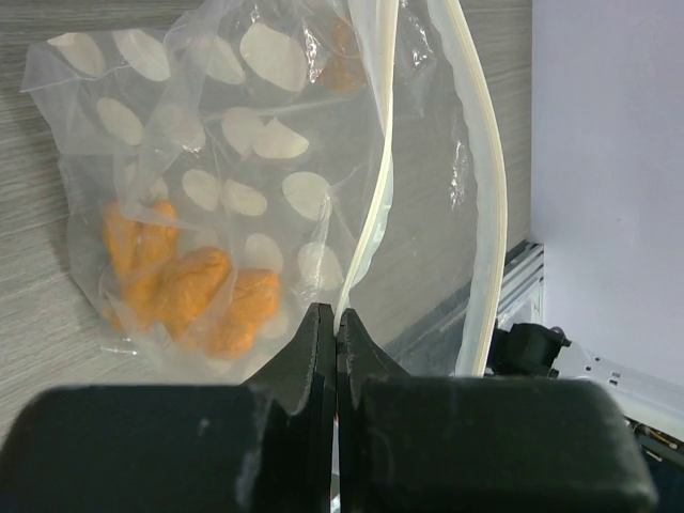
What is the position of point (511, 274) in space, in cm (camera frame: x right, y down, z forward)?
(30.7, 2.8, 76.3)

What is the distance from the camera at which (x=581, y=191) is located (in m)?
0.75

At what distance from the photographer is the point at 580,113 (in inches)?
27.46

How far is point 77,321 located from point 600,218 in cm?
80.0

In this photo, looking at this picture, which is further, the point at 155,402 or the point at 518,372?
the point at 518,372

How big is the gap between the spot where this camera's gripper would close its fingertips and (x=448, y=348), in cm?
54.0

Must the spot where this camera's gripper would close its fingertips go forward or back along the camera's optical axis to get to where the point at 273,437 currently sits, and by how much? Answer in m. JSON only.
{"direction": "back", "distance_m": 0.111}

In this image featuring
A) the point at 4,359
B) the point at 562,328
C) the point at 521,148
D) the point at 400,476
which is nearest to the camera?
the point at 400,476

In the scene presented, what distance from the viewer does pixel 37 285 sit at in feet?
0.88

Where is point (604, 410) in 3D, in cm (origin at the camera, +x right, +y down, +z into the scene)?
(2.1, 1.2, 3.3)

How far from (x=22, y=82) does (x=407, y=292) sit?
43.4 cm

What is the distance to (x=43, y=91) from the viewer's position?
25.2 cm

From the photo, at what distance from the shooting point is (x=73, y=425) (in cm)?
3.2

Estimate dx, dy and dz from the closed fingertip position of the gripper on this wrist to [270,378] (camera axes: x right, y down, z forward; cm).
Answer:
(-1.0, 0.5, -7.0)

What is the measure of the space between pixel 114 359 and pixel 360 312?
0.26m

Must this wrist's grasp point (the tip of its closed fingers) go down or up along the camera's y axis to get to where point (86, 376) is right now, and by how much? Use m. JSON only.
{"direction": "down", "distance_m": 0.066}

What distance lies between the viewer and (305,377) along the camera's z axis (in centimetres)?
8.0

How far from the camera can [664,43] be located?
0.59m

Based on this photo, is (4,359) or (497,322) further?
(497,322)

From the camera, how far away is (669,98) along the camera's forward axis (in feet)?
2.01

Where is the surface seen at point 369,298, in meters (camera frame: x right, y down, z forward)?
(0.031, 0.047, 0.497)

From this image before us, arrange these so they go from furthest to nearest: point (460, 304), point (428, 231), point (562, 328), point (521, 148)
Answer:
point (562, 328), point (521, 148), point (460, 304), point (428, 231)

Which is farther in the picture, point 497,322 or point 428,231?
point 497,322

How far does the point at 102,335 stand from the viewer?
298 mm

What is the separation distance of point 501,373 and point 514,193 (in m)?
0.31

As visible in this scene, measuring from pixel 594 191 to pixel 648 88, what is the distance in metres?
0.18

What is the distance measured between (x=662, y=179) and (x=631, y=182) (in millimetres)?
42
